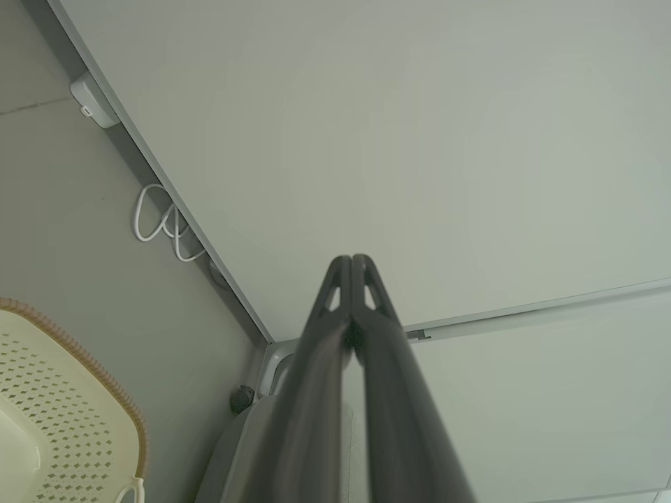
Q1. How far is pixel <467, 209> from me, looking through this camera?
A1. 69.2 centimeters or so.

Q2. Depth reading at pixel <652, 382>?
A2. Around 92.1 centimeters.

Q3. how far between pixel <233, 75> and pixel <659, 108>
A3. Just about 74.9 centimeters.

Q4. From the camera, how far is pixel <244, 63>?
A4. 57.5 centimeters.

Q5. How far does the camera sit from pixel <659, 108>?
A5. 53.5 centimeters.

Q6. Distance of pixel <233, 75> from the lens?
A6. Around 58.9 centimeters.

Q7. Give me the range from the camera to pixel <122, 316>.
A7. It's roughly 64.5 centimeters from the lens.

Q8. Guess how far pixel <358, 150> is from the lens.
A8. About 64.2 centimeters.

